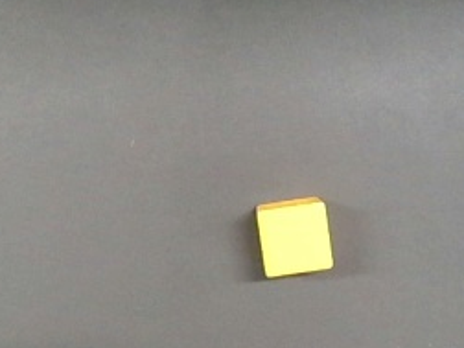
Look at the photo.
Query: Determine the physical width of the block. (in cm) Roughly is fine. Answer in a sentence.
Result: It measures about 5 cm.
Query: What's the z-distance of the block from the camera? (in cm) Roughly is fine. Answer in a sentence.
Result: I'd estimate 52 cm.
